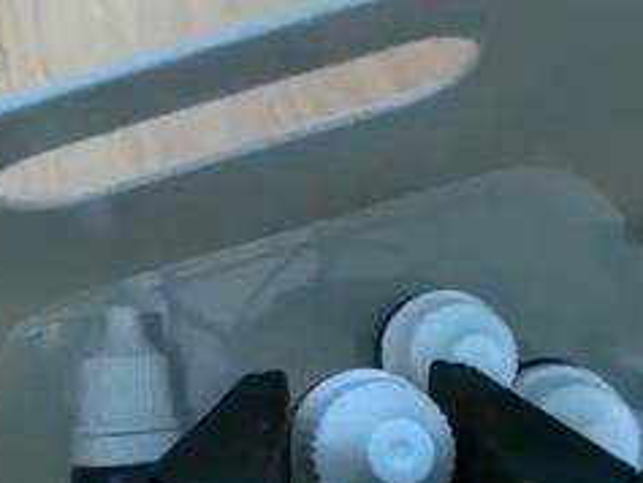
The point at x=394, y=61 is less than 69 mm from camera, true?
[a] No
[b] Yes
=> a
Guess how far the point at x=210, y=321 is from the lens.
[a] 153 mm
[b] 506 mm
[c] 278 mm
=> a
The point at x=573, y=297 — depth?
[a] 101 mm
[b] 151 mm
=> b
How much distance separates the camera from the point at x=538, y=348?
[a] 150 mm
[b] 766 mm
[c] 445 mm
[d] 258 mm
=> a
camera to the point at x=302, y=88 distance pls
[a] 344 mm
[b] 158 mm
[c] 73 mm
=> b
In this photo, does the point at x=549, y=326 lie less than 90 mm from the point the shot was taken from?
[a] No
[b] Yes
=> a
